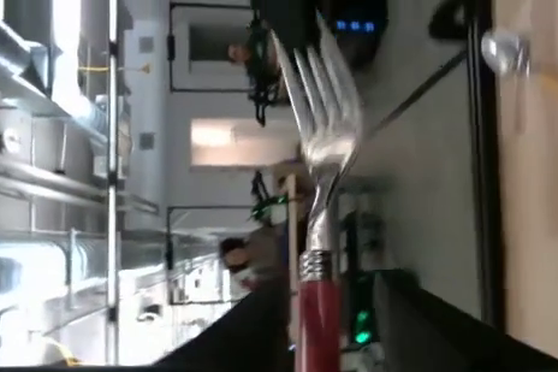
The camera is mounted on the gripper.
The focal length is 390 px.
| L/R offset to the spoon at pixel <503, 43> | Right by 22.2 centimeters |
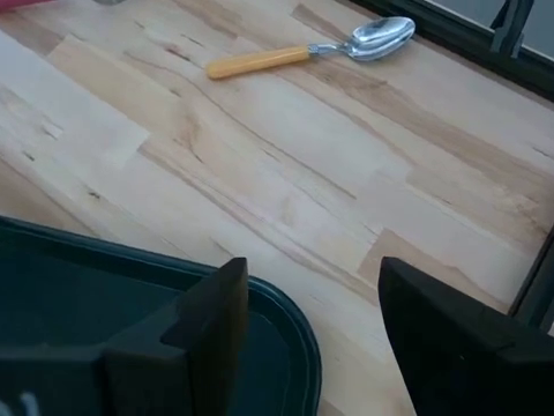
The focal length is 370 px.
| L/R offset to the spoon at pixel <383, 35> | Right by 8.5 centimeters |
